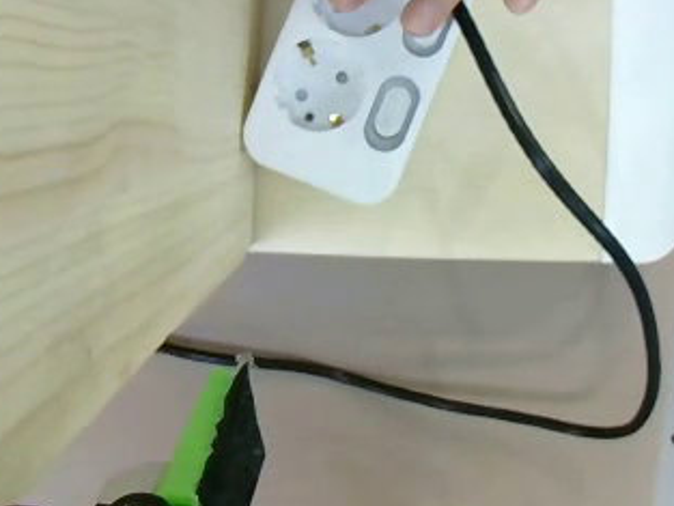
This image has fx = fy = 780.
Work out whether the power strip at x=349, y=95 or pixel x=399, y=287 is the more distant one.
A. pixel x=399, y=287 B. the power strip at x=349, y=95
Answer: A
